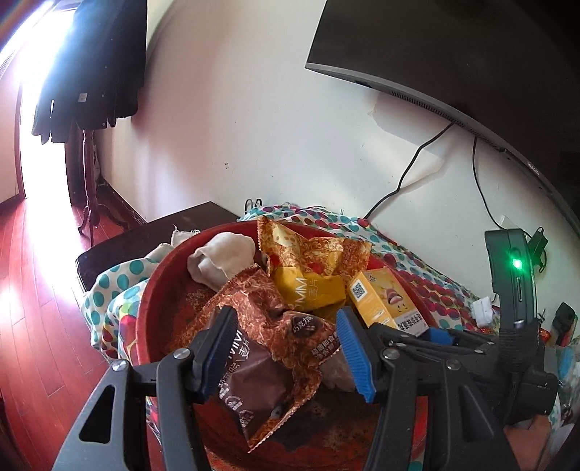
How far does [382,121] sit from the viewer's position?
0.38 metres

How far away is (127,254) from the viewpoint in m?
0.41

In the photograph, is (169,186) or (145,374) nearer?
(145,374)

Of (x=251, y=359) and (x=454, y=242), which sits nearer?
(x=251, y=359)

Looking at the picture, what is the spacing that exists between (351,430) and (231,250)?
21.2 cm

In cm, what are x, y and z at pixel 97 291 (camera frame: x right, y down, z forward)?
(-30.8, 6.8, 26.2)

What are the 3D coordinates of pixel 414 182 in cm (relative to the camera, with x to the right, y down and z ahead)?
(27.0, -14.2, 40.1)

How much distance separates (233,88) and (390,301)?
67.6 centimetres

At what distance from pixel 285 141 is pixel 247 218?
22.0cm

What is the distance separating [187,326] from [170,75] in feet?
3.23

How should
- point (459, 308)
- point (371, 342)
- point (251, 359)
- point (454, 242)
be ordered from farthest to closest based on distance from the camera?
point (454, 242) → point (459, 308) → point (251, 359) → point (371, 342)

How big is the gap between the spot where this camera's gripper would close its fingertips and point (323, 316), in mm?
84

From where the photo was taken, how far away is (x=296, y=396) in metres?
0.12

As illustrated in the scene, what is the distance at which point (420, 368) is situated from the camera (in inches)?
2.61

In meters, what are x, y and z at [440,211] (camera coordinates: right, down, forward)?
(0.329, -0.082, 0.389)

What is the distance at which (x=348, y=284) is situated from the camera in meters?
0.22

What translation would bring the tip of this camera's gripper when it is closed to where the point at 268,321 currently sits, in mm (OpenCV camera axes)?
(-12, 11, 8)

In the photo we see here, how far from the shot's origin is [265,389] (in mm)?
117

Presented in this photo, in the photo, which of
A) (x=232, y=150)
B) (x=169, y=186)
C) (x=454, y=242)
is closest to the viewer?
(x=454, y=242)

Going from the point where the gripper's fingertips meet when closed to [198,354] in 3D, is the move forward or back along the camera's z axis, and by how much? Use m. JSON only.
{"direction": "back", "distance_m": 0.056}

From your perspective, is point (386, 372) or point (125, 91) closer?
point (386, 372)

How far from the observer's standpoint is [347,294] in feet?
0.71

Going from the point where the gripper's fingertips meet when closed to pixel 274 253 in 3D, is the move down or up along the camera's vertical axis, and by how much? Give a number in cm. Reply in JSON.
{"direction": "up", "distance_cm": 3.1}

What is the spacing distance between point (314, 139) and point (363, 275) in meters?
0.40

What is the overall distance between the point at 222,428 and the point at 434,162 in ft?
1.73

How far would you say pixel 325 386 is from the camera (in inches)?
6.78

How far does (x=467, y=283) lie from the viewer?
0.40 m
